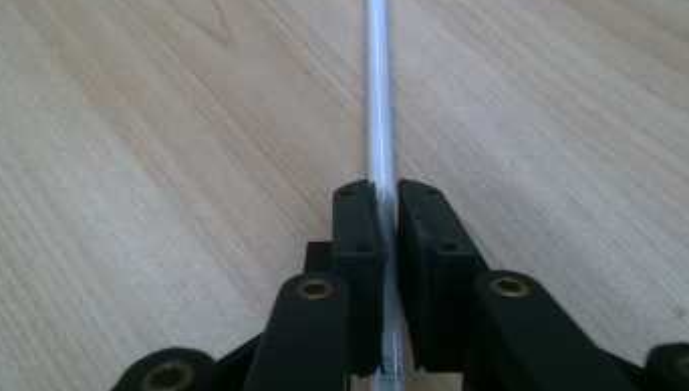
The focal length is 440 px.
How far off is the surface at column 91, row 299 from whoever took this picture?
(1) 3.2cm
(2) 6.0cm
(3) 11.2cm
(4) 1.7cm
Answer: 3
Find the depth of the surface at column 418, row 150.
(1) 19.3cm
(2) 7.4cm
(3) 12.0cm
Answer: 3
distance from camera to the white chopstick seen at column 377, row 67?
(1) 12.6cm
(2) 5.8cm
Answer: 1
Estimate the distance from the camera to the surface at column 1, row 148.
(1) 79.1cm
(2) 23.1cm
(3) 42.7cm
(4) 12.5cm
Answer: 4
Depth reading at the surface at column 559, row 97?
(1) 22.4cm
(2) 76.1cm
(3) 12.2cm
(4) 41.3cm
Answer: 3
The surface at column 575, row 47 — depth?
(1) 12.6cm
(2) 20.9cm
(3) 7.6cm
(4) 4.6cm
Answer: 1
